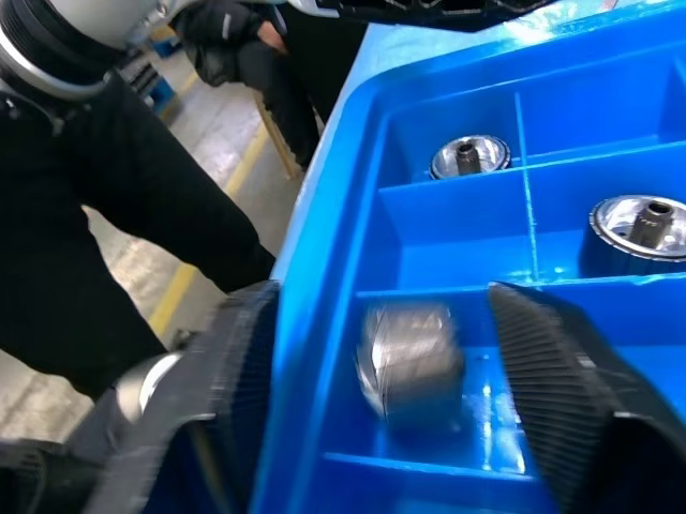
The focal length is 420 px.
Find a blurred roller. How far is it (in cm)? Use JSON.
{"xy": [413, 364], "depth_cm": 10.9}
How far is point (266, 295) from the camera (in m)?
0.088
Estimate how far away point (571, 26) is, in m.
0.156
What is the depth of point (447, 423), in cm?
11.9
